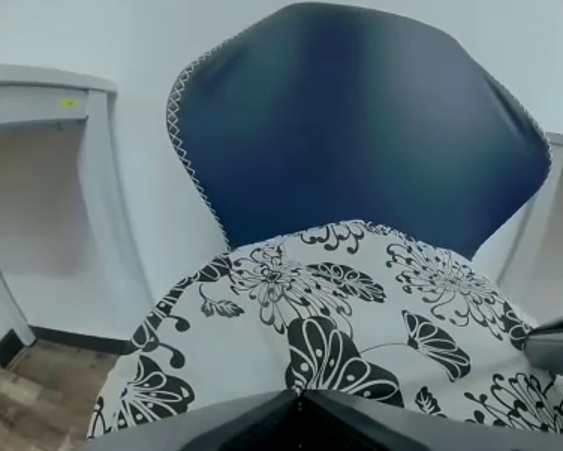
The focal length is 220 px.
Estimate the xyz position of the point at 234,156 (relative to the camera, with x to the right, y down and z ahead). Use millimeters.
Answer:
(-49, -74, 242)

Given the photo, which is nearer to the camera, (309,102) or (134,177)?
(309,102)

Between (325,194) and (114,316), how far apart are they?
2.172 ft

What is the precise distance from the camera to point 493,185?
0.242 meters

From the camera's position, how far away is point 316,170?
0.837ft

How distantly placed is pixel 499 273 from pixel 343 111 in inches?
24.91

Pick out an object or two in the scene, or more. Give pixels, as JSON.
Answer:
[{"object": "cushion", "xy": [340, 316]}]

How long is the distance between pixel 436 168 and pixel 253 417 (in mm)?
311

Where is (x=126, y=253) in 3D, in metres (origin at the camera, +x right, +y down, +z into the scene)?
(-0.344, 0.049, 0.451)

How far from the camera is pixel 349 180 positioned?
25.9 centimetres

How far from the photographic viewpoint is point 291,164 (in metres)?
0.252

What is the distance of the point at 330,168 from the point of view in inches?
10.04

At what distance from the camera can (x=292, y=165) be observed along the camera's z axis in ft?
0.828

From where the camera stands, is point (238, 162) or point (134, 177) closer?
point (238, 162)

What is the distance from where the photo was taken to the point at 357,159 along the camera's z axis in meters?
0.252

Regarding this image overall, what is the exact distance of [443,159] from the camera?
246 mm

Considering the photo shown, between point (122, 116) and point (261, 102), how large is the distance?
1.142 ft
